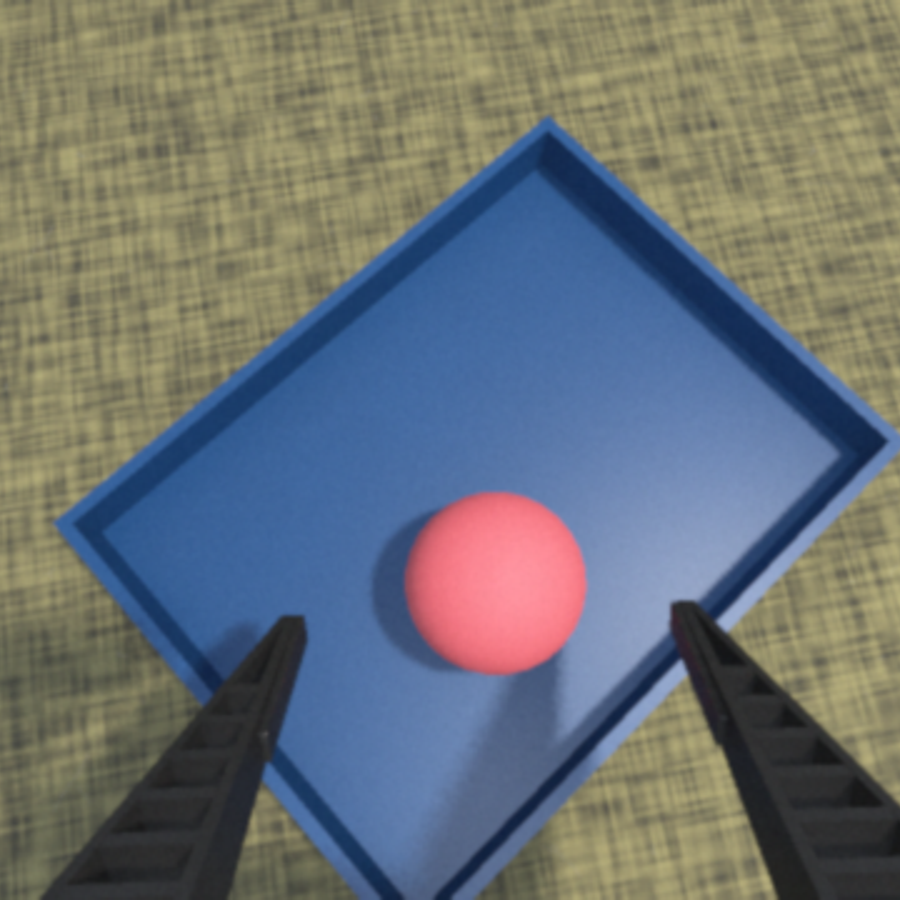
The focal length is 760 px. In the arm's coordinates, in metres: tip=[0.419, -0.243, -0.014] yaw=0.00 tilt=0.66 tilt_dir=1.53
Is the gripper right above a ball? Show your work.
Ball: pixel (496, 583)
Spot straight below the gripper: (485, 621)
Gap right in the picture: about 0.003 m
Gap up in the picture: about 0.010 m
Picture right, in the arm's axes = (cos(yaw), sin(yaw)) = (cos(0.00), sin(0.00)) = (1.000, 0.000)
Picture up, in the arm's axes = (-sin(yaw), cos(yaw)) = (0.000, 1.000)
Move = gap right * picture right + gap up * picture up = 0.003 * (1.000, 0.000) + 0.010 * (0.000, 1.000) = (0.003, 0.010) m
Target = tip + move = (0.419, -0.243) + (0.003, 0.010) = (0.422, -0.233) m
Length of the move = sqrt(0.003^2 + 0.010^2) = 0.010 m
Lined up (within 0.02 m)? 0.010 < 0.02, so yes
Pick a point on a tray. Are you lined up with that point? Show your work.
Tray: pixel (436, 406)
Spot straight below the gripper: (485, 621)
Gap right in the picture: about -0.014 m
Gap up in the picture: about 0.080 m
Picture right, in the arm's axes = (cos(yaw), sin(yaw)) = (cos(0.00), sin(0.00)) = (1.000, 0.000)
Picture up, in the arm's axes = (-sin(yaw), cos(yaw)) = (0.000, 1.000)
Move = gap right * picture right + gap up * picture up = -0.014 * (1.000, 0.000) + 0.080 * (0.000, 1.000) = (-0.014, 0.080) m
Target = tip + move = (0.419, -0.243) + (-0.014, 0.080) = (0.405, -0.163) m
Length of the move = sqrt((-0.014)^2 + 0.080^2) = 0.081 m
Lined up (within 0.02 m)? 0.081 >= 0.02, so no
